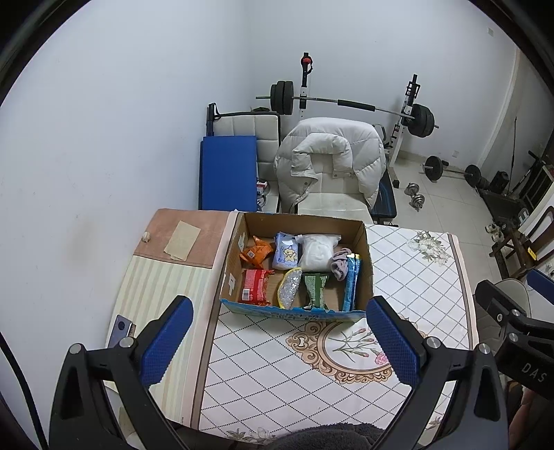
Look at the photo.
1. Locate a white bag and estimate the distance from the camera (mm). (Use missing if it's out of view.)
(x=316, y=250), 543mm
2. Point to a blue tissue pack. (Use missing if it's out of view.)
(x=286, y=250)
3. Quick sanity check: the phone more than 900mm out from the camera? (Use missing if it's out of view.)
nope
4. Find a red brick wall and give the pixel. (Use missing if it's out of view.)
missing
